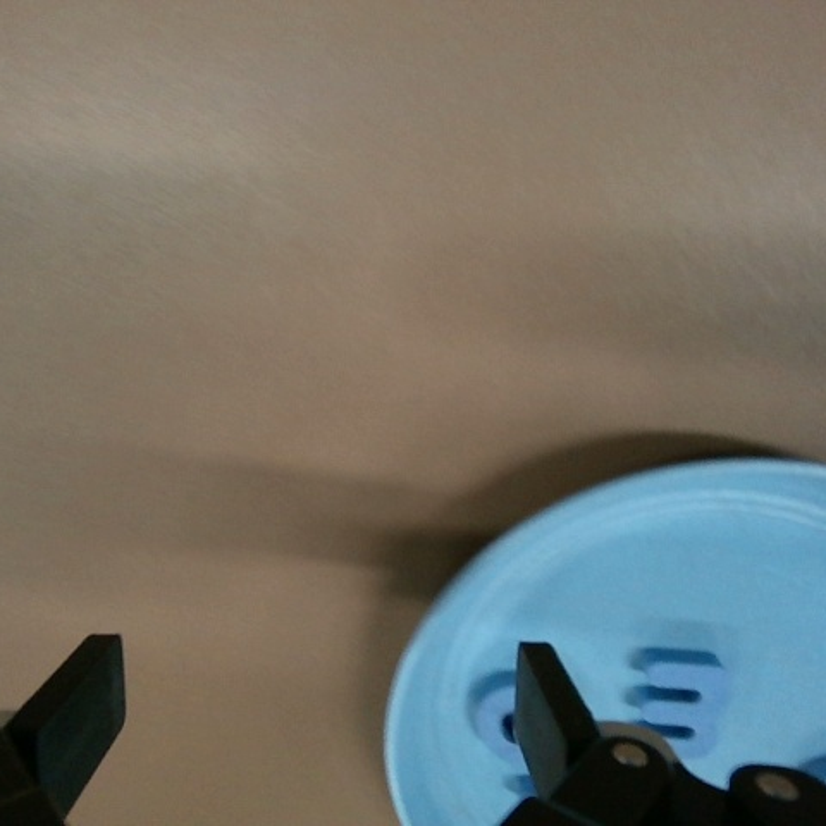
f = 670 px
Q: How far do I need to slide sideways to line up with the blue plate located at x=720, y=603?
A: 13.3 centimetres right
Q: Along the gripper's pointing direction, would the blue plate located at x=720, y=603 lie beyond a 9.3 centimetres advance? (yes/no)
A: no
